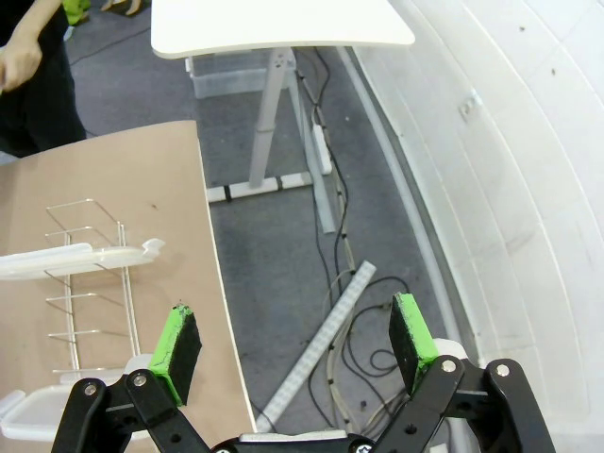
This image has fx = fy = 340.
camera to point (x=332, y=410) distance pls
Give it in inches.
55.7
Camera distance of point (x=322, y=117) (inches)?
75.9
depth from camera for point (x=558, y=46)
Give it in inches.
30.5
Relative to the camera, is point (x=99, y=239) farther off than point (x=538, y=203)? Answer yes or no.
no
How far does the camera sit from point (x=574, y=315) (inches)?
38.4
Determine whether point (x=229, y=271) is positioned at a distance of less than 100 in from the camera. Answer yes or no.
yes
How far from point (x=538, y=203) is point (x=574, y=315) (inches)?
17.8
